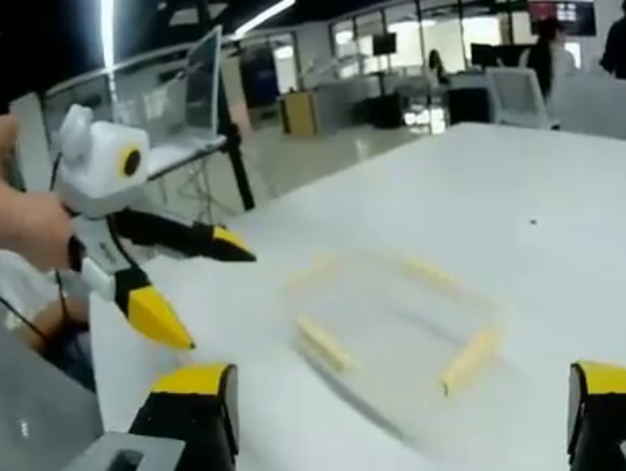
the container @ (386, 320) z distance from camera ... 0.342 metres.
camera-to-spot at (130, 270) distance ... 0.215 metres.
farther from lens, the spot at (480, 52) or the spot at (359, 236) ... The spot at (480, 52).
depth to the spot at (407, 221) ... 0.520 metres.
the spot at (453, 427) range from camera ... 0.214 metres.
